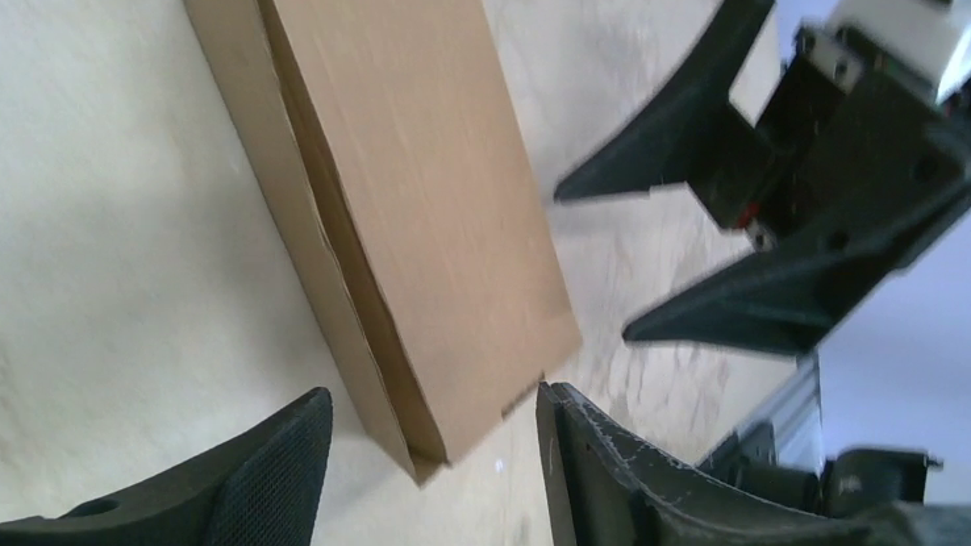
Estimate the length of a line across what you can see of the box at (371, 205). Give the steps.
Real size: about 10.2 cm
Endpoints: (285, 242), (523, 142)
Size in the image = sqrt((523 - 285)^2 + (242 - 142)^2) = 258 px
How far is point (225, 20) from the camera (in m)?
0.169
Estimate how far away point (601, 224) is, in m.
0.370
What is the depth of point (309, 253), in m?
0.198
